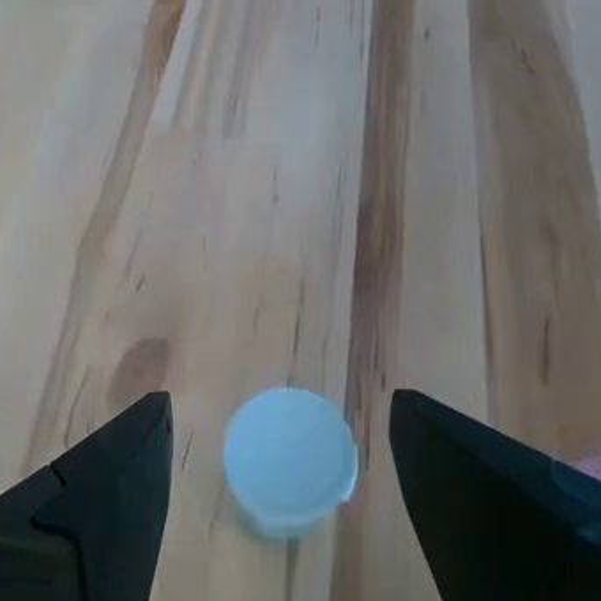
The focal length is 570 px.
left-right and up-down from the gripper axis to the small white-capped bottle - left 0.00m, down 0.01m
